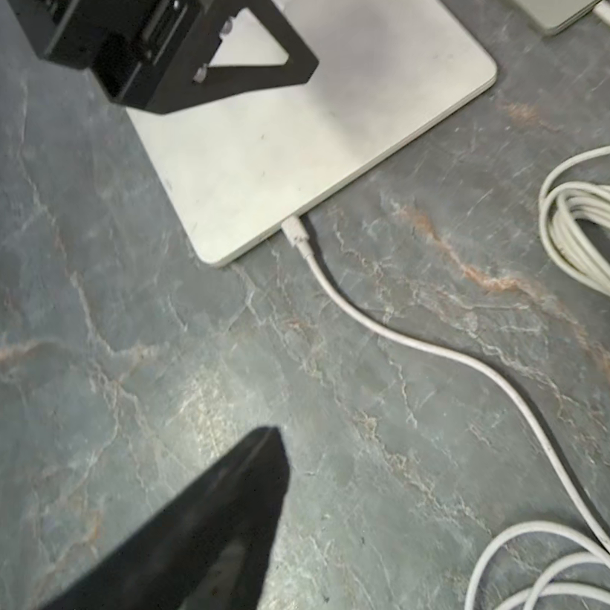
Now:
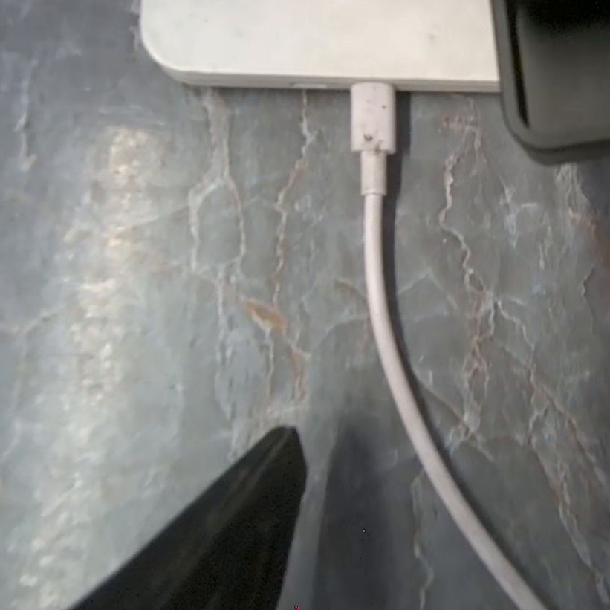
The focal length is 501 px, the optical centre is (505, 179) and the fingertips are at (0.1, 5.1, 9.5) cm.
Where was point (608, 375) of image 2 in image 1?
[438, 260]
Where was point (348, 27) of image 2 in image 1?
[268, 206]
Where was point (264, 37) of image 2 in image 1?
[240, 230]
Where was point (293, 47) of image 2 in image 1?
[251, 226]
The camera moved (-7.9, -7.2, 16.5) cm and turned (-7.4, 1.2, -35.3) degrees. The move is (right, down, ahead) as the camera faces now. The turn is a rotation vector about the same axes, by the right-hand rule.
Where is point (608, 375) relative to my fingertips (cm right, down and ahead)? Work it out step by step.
In image 1: (438, 260)
Lens distortion: small
With the camera's turn undone = (438, 260) rotated by (7.4, -1.2, 35.3) degrees = (413, 142)
Shift in y = 142 - 375 = -233 px
Pixels from centre = 142 - 179 = -37 px
Depth = (focal length · move down - pixels from centre · move ahead) / shift = (501 · (-7.2) - (-37) · 16.5) / (-233) = (-3607.2 - (-610.5)) / (-233) = -2996.7 / (-233) = 12.9 cm
Right of the camera ≈ 2.7 cm
Down from the camera ≈ 4.7 cm
From the fingertips = (right, down, depth) - fingertips = (2.7, 4.7, 12.9) - (0.1, 5.1, 9.5) = (2.6, -0.4, 3.4) cm
Between the fingers? no
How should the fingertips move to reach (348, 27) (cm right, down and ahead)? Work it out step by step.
In image 1: (268, 206)
Lens distortion: small, but non-square pixels can throw off triangulation
Depth by eye ≈ 12.4 cm
Right of the camera ≈ -3.9 cm
Down from the camera ≈ -3.5 cm
From the fingertips = (right, down, depth) - fingertips = (-3.9, -3.5, 12.4) - (0.1, 5.1, 9.5) = (-4.0, -8.6, 2.9) cm
Between the fingers? no
